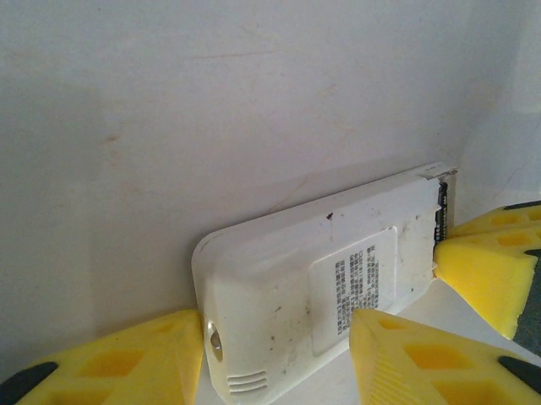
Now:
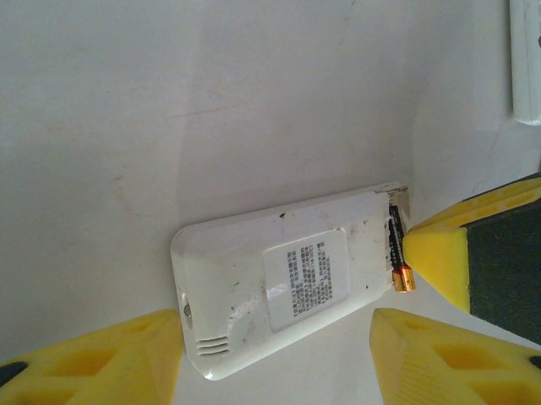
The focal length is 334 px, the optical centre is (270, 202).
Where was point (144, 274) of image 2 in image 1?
[157, 296]
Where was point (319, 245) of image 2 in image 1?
[369, 250]
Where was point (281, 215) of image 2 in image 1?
[329, 216]
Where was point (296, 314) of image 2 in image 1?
[340, 331]
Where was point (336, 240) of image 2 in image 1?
[386, 242]
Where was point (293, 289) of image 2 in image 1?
[339, 305]
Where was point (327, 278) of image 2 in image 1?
[374, 286]
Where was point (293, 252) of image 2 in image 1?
[342, 262]
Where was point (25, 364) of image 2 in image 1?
on the gripper
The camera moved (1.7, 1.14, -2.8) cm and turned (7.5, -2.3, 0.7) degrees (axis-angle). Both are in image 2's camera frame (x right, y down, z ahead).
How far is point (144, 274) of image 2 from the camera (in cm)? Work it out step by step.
Match in image 1: (157, 296)
Lens distortion: small
Corrected for the turn = (157, 296) rotated by (-7.5, 2.3, -0.7) degrees = (168, 345)
Parallax in y = 345 - 274 = 71 px
Pixels from centre = 345 - 202 = 143 px
Depth = (focal length × move down - pixels from centre × move ahead) / parallax = (334 × 1.14 - 143 × (-2.8)) / 71 = (380.76 - (-400.4)) / 71 = 781.16 / 71 = 11.0 cm
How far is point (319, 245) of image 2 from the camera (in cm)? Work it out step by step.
Match in image 1: (369, 250)
Lens distortion: small
Corrected for the turn = (369, 250) rotated by (-7.5, 2.3, -0.7) degrees = (388, 295)
Parallax in x = 388 - 319 = 69 px
Pixels from centre = 388 - 270 = 118 px
Depth = (focal length × move right - pixels from centre × move ahead) / parallax = (334 × 1.7 - 118 × (-2.8)) / 69 = (567.8 - (-330.4)) / 69 = 898.2 / 69 = 13.0 cm
